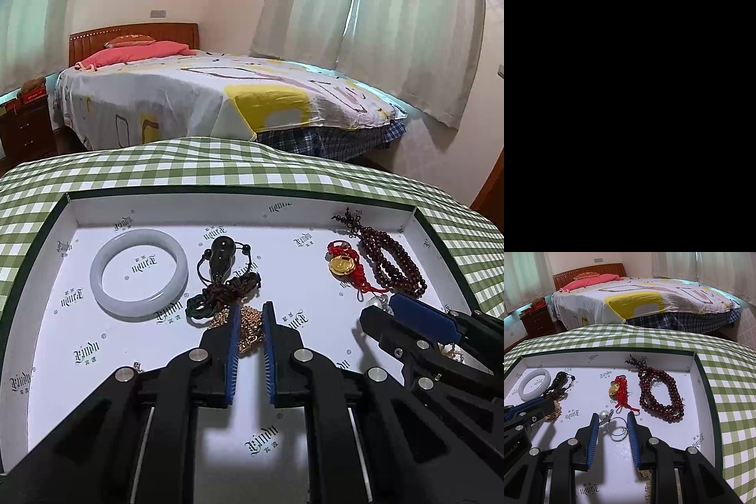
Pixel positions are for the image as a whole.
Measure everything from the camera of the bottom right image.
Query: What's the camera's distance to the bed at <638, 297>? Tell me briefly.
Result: 0.363 metres.
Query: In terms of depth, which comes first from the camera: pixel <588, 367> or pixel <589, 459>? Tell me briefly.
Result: pixel <589, 459>
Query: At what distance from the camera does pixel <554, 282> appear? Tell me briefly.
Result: The camera is 1.450 metres from pixel <554, 282>.
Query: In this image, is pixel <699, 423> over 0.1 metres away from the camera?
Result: Yep
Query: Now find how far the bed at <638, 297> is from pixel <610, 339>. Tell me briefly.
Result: Around 0.232 metres, point to point.
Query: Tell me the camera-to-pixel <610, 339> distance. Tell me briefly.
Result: About 0.245 metres.
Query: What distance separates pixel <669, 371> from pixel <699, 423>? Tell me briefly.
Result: I get 0.086 metres.
